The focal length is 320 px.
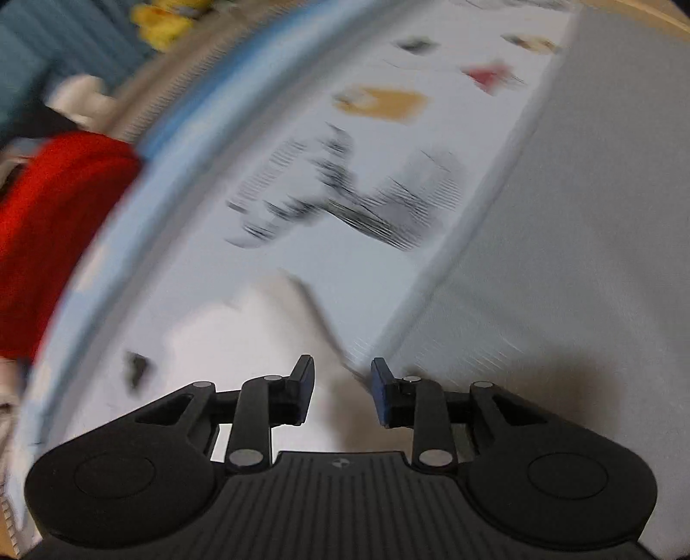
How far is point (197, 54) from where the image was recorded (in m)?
0.856

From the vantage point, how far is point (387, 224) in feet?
0.881

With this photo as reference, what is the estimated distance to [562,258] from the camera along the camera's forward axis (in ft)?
0.633

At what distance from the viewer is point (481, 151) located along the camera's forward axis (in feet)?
0.858

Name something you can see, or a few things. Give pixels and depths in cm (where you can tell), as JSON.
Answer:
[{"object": "white garment", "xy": [258, 340], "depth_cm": 27.3}, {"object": "grey band", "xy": [560, 258]}]

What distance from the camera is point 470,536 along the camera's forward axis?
3.6cm

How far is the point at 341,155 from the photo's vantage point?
33.6 centimetres

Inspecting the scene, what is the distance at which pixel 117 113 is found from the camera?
2.612 feet

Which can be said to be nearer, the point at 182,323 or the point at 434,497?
the point at 434,497

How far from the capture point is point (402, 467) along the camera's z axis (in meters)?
0.055

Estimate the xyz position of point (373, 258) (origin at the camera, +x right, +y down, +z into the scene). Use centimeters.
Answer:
(2.5, -2.5, 26.0)

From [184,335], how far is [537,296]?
13.06 inches

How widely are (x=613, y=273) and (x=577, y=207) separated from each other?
6.3cm

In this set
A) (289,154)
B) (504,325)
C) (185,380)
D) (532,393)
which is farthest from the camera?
(289,154)

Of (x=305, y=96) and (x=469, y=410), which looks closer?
(x=469, y=410)

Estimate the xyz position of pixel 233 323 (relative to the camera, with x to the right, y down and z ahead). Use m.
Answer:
(-0.103, 0.032, 0.295)

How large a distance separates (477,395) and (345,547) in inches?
2.38

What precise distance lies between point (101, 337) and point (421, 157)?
1.705ft
